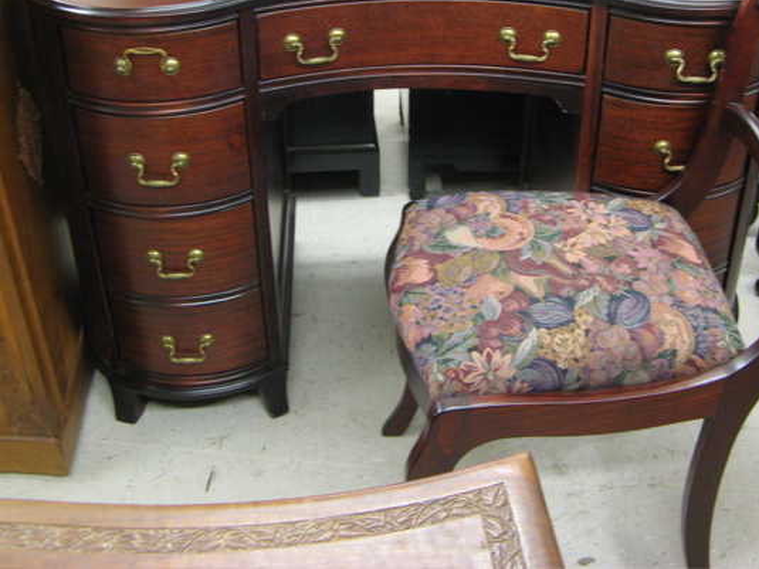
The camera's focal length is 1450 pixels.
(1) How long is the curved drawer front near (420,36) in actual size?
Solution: About 1.5 feet
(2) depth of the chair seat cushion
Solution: About 6.3 feet
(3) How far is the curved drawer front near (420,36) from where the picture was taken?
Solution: About 6.9 feet
